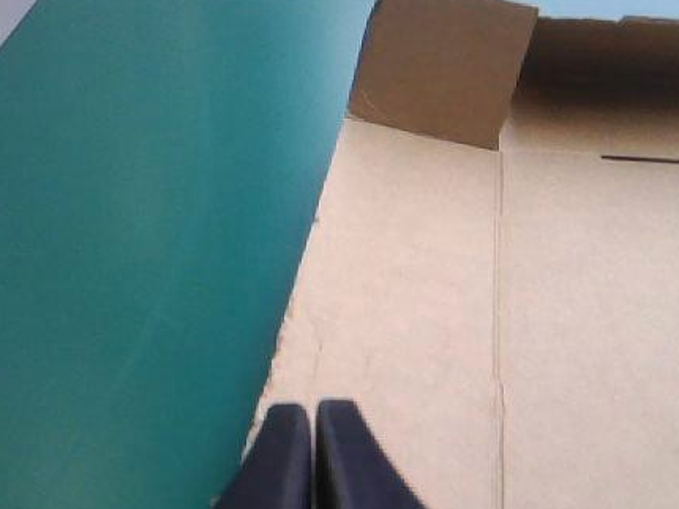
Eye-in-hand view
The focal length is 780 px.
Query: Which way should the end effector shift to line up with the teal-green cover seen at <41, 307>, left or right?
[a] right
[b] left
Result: [b] left
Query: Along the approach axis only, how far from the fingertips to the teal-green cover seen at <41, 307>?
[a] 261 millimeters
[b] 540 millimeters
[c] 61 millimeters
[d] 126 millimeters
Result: [a] 261 millimeters
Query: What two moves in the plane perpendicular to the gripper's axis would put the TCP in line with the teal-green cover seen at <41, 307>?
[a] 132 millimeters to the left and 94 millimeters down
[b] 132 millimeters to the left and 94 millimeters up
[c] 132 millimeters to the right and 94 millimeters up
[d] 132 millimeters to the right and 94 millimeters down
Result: [a] 132 millimeters to the left and 94 millimeters down
